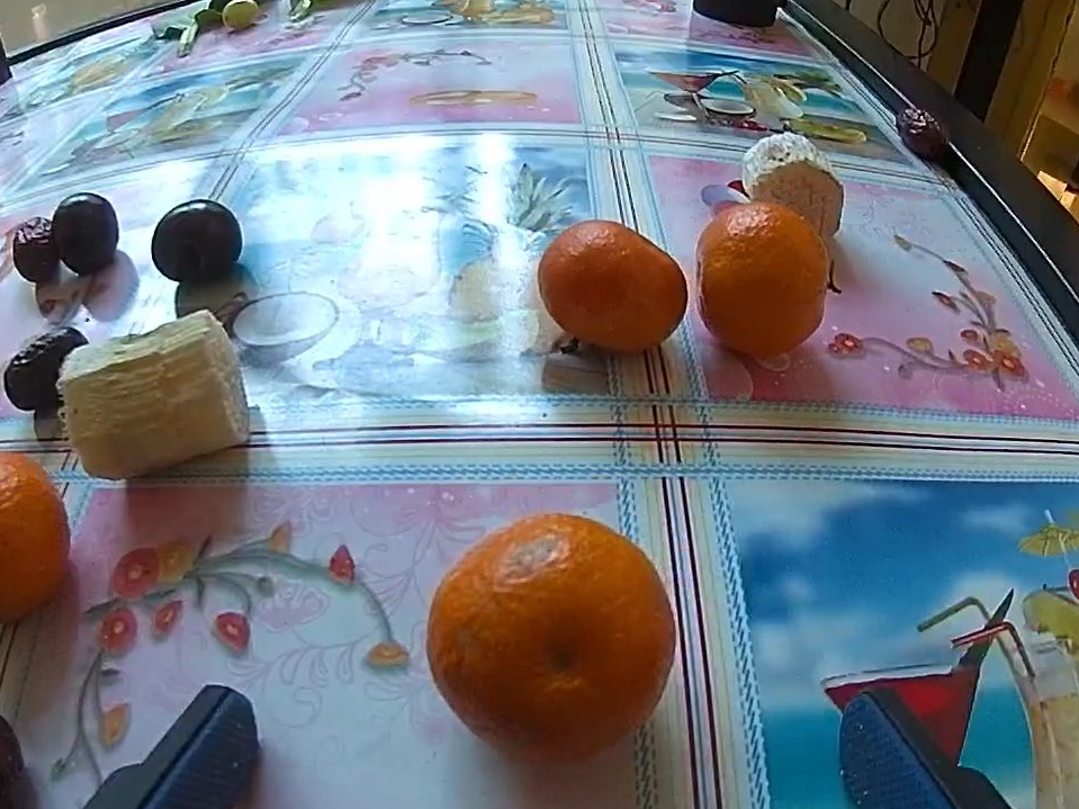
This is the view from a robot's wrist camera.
**Is the 1 cm finger gap wide enough to fit the orange seen at [550, 625]?
A: No
B: Yes**
A

**Getting the orange seen at [550, 625] to the small dark fruit seen at [32, 376] means moving it which way on screen, right or left?
A: left
B: right**
A

**To get the small dark fruit seen at [32, 376] to the orange seen at [550, 625], which way does it have to go in the frame: down or up?
A: down
B: up**
A

**Quick one: is the orange seen at [550, 625] farther from the lens than the small dark fruit seen at [32, 376], or closer?
A: farther
B: closer**
B

